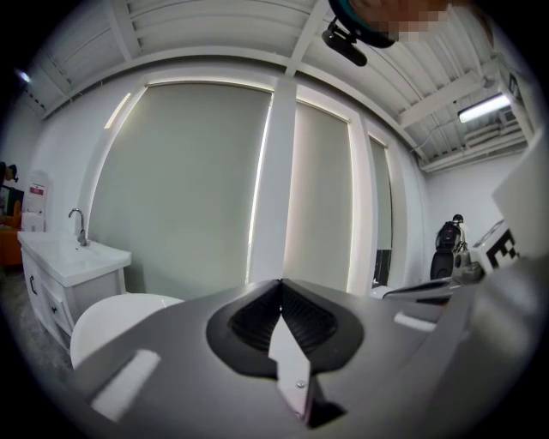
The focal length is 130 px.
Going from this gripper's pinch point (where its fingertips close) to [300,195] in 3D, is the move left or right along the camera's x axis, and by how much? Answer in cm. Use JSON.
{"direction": "right", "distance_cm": 18.1}

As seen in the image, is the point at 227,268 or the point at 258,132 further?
the point at 258,132

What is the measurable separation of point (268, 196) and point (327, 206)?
0.57 meters

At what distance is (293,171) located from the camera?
102.8 cm

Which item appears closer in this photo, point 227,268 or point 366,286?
point 227,268

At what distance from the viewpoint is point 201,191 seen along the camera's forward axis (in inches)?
31.97

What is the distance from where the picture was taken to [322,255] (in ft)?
3.44

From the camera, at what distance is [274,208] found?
805mm

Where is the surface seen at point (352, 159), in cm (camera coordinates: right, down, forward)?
(82.5, -64.8, 124.2)

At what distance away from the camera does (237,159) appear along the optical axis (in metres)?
0.90

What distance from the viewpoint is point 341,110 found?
1149 mm

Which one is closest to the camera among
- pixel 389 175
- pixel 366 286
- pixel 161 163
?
pixel 161 163

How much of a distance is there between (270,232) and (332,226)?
2.016 feet

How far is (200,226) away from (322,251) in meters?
0.97

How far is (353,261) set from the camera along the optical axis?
3.634 ft

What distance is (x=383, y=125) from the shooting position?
1.30m

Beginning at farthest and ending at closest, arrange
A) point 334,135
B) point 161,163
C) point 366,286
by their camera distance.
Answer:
point 334,135
point 366,286
point 161,163

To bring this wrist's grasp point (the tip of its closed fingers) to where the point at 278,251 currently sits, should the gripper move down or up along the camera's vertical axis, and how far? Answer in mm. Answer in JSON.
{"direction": "down", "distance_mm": 153}

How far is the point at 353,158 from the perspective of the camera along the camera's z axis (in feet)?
4.05

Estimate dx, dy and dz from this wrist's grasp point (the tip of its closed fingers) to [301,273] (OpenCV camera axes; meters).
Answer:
(0.186, 0.388, 0.875)

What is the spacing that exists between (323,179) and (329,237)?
518 millimetres

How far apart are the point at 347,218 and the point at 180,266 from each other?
1442 millimetres

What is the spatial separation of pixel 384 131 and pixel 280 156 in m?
1.72

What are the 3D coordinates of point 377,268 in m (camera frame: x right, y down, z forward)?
(1.380, 0.701, 1.465)

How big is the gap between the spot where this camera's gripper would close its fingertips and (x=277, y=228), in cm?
68.8

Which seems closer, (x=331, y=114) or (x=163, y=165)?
(x=163, y=165)

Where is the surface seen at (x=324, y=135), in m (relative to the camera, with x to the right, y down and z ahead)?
(0.487, -0.853, 1.158)
